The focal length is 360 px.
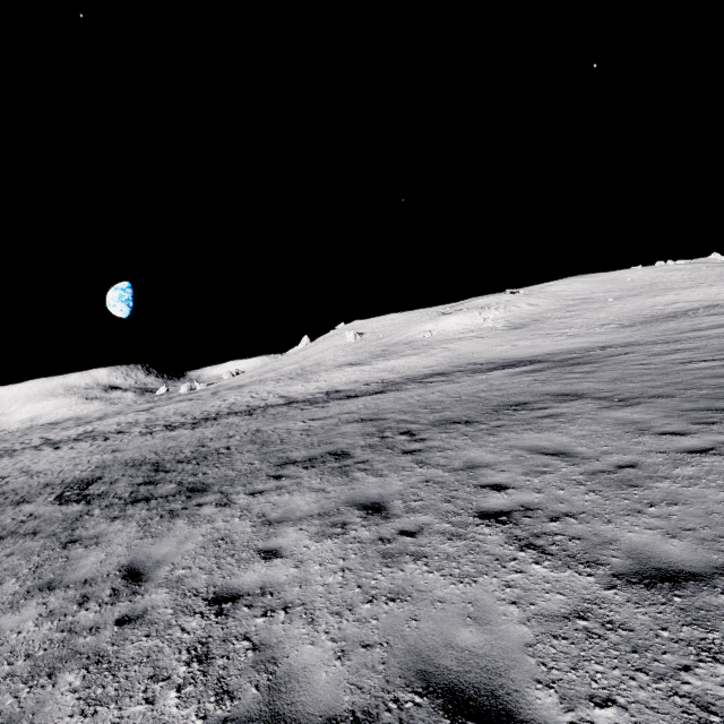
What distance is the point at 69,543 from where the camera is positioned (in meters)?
8.16

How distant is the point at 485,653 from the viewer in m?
3.33

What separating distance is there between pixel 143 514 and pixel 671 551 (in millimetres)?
10479

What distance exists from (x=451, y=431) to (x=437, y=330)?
4096 centimetres

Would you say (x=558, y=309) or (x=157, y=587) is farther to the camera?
(x=558, y=309)

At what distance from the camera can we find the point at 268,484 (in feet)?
31.0

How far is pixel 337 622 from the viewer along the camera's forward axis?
4090 millimetres

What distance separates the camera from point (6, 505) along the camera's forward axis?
518 inches

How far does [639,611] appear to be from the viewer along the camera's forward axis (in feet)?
11.3

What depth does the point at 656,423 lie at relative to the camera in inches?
323

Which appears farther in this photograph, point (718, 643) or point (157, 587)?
point (157, 587)

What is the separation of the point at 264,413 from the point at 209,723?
22.2m

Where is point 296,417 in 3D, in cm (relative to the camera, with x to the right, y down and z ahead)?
(-355, 306, 1977)

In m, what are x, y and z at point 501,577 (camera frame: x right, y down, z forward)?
(1.65, 2.55, 4.28)

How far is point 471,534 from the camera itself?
530 centimetres

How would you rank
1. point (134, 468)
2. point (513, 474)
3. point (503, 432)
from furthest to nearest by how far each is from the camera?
point (134, 468) > point (503, 432) > point (513, 474)

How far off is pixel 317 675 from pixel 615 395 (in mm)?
11577

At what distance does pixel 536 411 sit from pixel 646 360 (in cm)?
865

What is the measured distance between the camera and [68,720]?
354 cm

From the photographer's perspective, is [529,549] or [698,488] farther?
[698,488]

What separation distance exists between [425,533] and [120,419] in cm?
5231

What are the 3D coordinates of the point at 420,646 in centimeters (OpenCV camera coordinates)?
(57, 279, 355)

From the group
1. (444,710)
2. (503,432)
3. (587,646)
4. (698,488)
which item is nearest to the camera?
(444,710)
